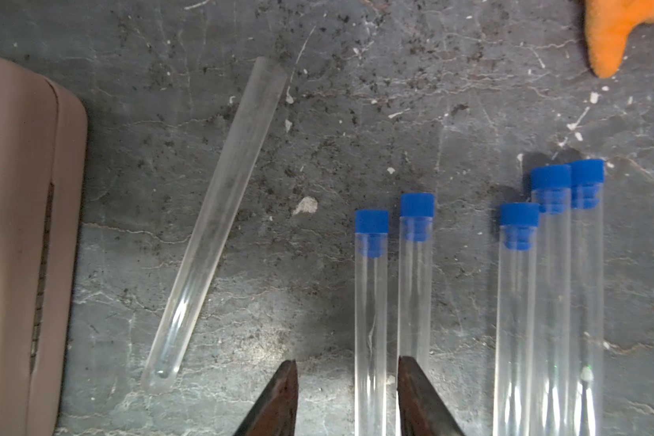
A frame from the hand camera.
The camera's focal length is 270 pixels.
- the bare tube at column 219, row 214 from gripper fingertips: 92 millimetres
